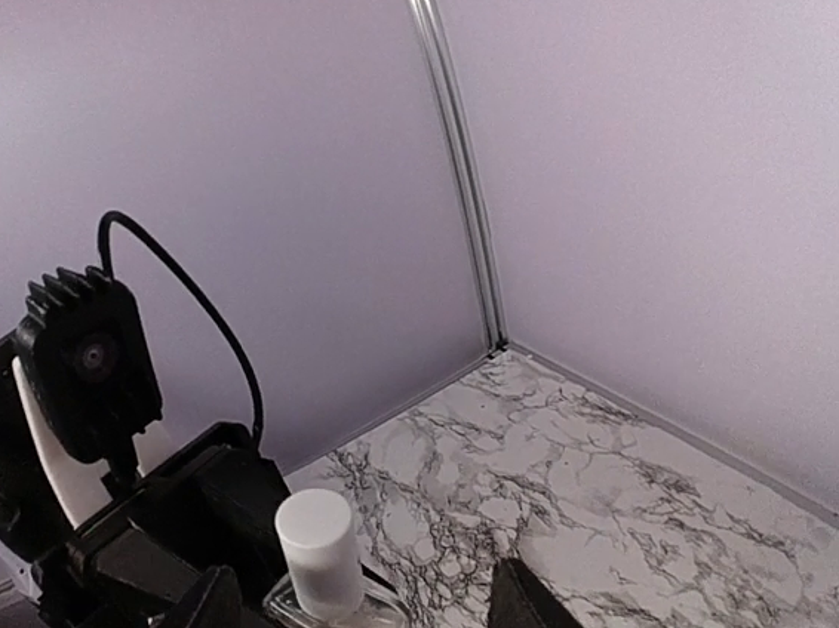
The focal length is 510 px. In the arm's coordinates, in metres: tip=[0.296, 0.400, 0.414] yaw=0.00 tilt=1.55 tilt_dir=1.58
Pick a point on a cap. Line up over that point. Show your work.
Cap: pixel (320, 548)
Spot straight below the gripper: (364, 589)
Offset right in the picture: about -0.005 m
Offset up in the picture: about 0.001 m
Picture right, in the arm's axes = (cos(yaw), sin(yaw)) = (cos(0.00), sin(0.00)) = (1.000, 0.000)
Picture up, in the arm's axes = (-sin(yaw), cos(yaw)) = (0.000, 1.000)
Move = offset right * picture right + offset up * picture up = -0.005 * (1.000, 0.000) + 0.001 * (0.000, 1.000) = (-0.005, 0.001) m
New position = tip + move = (0.296, 0.400) + (-0.005, 0.001) = (0.291, 0.401) m
Length of the move = sqrt((-0.005)^2 + 0.001^2) = 0.005 m
Lined up to begin with (within 0.02 m)? 0.005 < 0.02, so yes
